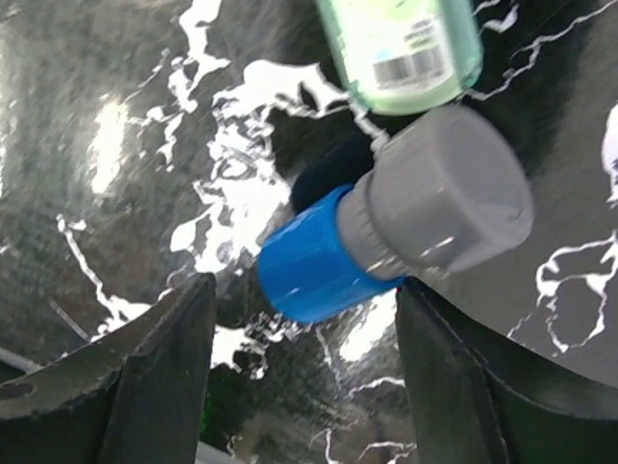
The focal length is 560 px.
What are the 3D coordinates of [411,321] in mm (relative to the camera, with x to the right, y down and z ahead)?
(23, 20, 127)

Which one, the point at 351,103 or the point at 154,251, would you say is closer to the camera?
the point at 351,103

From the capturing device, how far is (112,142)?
15.9 centimetres

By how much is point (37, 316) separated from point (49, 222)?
67 millimetres

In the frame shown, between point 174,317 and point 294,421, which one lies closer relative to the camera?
point 174,317

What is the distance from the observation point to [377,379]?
0.203 m

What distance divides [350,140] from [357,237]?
0.084ft

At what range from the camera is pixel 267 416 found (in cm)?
24.5

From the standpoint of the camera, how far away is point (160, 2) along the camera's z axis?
126 millimetres

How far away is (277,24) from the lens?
0.122 m

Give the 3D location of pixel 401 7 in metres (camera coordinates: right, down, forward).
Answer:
(0.017, -0.040, 0.099)

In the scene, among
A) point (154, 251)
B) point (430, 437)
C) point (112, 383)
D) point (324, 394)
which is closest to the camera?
point (112, 383)

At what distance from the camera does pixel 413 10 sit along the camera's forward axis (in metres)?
0.099

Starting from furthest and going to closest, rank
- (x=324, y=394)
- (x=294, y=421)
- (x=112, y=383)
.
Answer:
(x=294, y=421), (x=324, y=394), (x=112, y=383)

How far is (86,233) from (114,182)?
3.2 cm

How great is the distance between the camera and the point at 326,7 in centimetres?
10.4

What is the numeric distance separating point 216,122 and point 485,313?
0.312ft

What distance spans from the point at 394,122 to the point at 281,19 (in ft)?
0.114

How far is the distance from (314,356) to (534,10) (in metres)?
0.138

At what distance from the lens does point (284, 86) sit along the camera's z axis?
0.434ft

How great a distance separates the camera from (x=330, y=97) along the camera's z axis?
0.131 meters

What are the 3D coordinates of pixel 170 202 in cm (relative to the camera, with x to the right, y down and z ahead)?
(-4.2, -0.9, 17.0)
